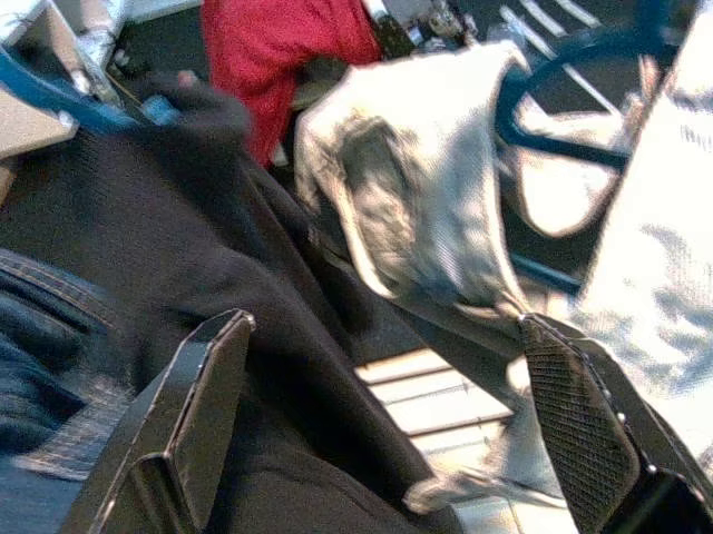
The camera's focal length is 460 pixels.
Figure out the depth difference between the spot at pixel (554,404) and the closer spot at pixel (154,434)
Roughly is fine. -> 2 cm
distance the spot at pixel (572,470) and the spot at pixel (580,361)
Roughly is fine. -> 2 cm
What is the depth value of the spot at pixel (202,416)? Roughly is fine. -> 8 cm
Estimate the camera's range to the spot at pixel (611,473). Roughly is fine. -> 7 cm
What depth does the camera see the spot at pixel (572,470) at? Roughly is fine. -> 8 cm
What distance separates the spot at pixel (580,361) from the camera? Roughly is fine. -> 8 cm
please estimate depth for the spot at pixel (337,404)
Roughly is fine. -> 13 cm
